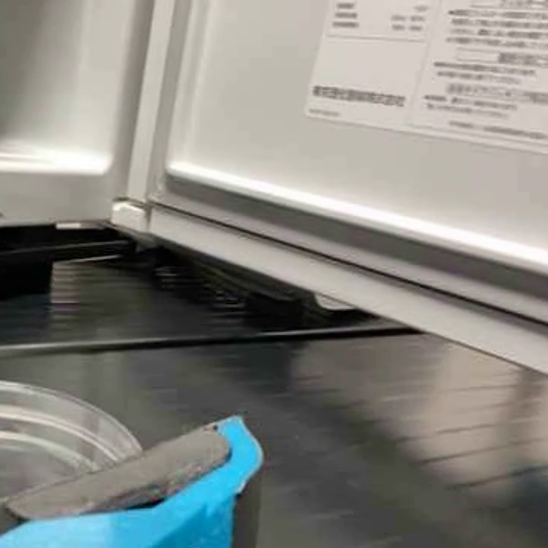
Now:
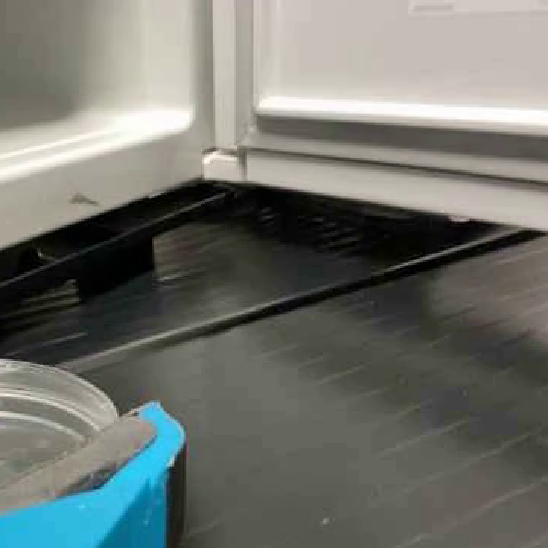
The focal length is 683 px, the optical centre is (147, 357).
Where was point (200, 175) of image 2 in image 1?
[107, 219]
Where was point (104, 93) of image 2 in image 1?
[31, 125]
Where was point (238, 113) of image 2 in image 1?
[151, 171]
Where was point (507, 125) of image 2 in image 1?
[373, 223]
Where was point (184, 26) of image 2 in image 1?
[118, 82]
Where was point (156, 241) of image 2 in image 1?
[55, 268]
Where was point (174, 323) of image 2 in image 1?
[56, 338]
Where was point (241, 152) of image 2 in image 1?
[148, 206]
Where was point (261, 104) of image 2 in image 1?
[172, 166]
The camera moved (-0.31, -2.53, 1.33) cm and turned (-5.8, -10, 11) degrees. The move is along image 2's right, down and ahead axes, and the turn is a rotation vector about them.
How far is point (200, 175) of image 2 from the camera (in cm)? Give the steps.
In image 1: (107, 219)
Lens distortion: small
Without the rotation = (107, 219) rotated by (5.8, 10, -11) degrees = (193, 144)
Disparity in y = 144 - 175 = -31 px
Pixels from centre = 144 - 357 = -213 px
Depth = (focal length × move down - pixels from centre × move ahead) / disparity = (683 × (-2.53) - (-213) × 1.33) / (-31) = (-1727.99 - (-283.29)) / (-31) = -1444.7 / (-31) = 46.6 cm
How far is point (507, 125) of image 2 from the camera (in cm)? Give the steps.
In image 1: (373, 223)
Lens distortion: small
Without the rotation = (373, 223) rotated by (5.8, 10, -11) degrees = (482, 79)
Disparity in y = 79 - 125 = -46 px
Pixels from centre = 79 - 357 = -278 px
Depth = (focal length × move down - pixels from centre × move ahead) / disparity = (683 × (-2.53) - (-278) × 1.33) / (-46) = (-1727.99 - (-369.74)) / (-46) = -1358.25 / (-46) = 29.5 cm
